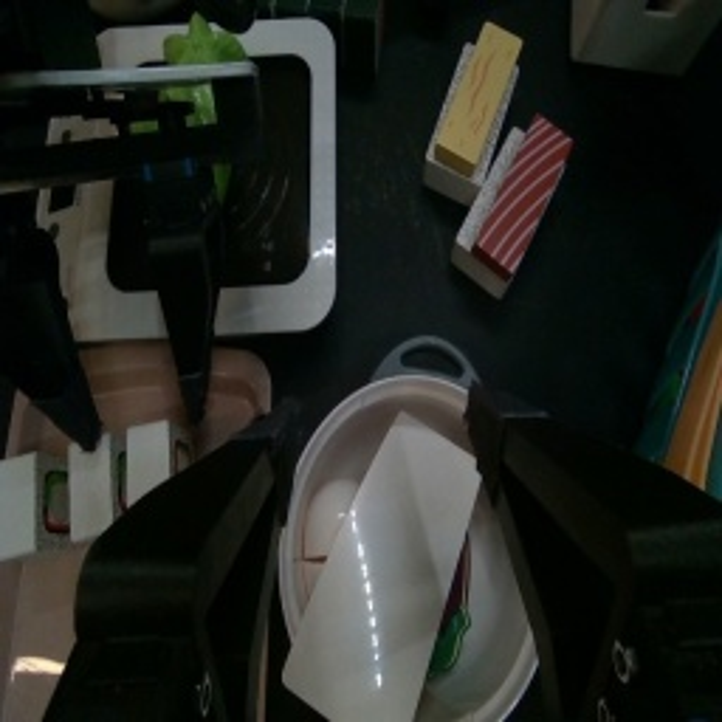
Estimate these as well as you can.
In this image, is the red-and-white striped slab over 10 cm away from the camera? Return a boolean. True
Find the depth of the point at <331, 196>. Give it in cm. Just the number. 25.6
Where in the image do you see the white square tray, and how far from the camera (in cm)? <266, 204>, 25.7 cm
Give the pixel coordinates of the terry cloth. Not found
